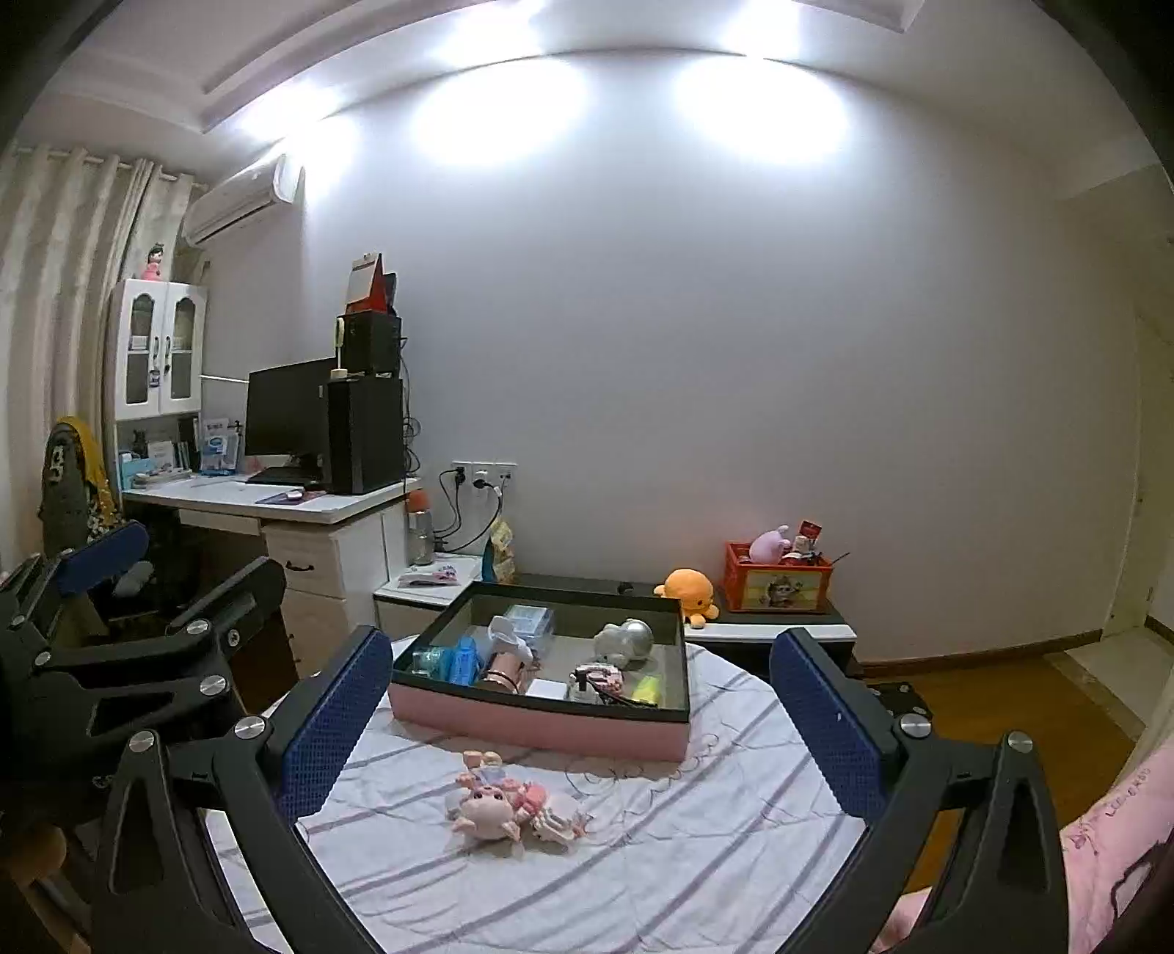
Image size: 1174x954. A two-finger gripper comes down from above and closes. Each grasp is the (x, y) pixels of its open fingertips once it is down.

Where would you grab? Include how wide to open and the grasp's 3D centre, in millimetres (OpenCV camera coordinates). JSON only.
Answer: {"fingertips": [[469, 850], [514, 776]], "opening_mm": 83, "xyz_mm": [-62, 226, 273]}

